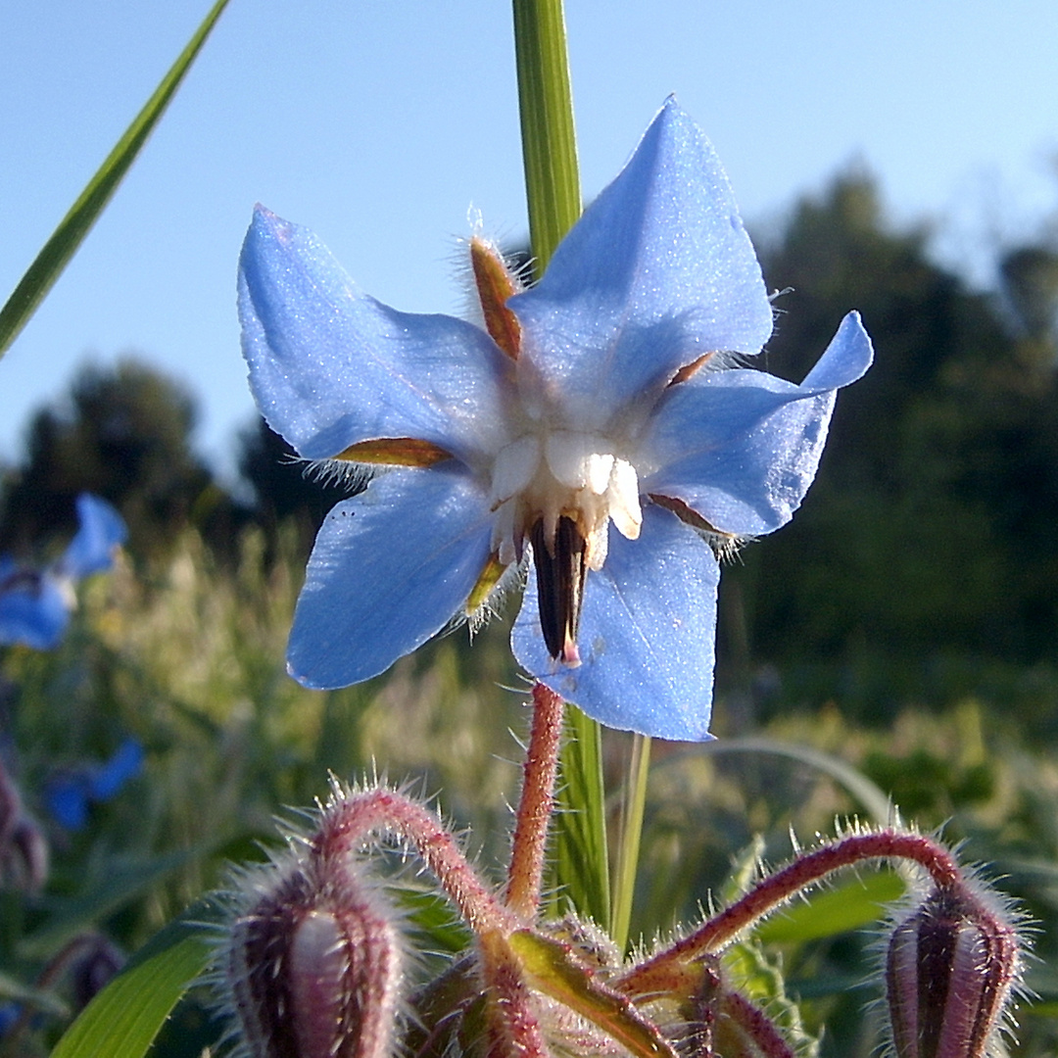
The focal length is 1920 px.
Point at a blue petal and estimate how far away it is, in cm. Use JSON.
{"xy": [649, 277], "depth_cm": 7.6}
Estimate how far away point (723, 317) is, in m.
0.077
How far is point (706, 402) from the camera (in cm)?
8.1
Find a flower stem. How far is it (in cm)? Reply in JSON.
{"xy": [788, 889], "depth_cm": 7.6}
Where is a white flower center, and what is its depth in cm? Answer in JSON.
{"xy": [562, 492], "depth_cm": 8.2}
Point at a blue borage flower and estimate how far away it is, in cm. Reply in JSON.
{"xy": [546, 438], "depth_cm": 8.3}
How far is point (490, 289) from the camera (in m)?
0.081
